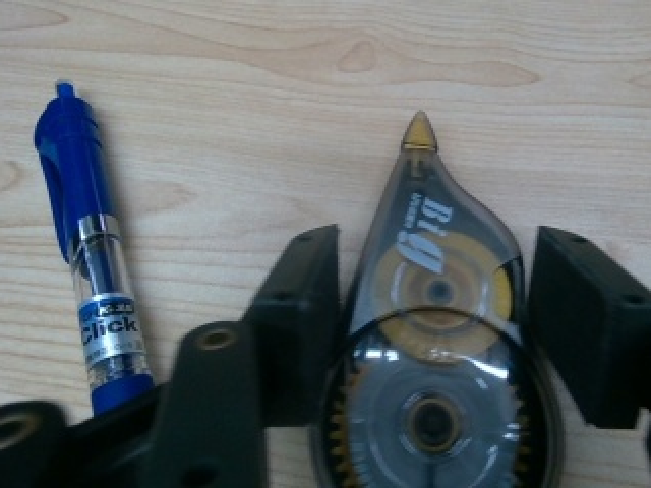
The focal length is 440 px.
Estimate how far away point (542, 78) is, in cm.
14.2
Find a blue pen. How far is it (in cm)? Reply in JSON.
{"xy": [68, 143], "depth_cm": 11.9}
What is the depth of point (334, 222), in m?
0.120
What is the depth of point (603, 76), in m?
0.142
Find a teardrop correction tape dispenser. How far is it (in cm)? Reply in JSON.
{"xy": [442, 415], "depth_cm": 7.5}
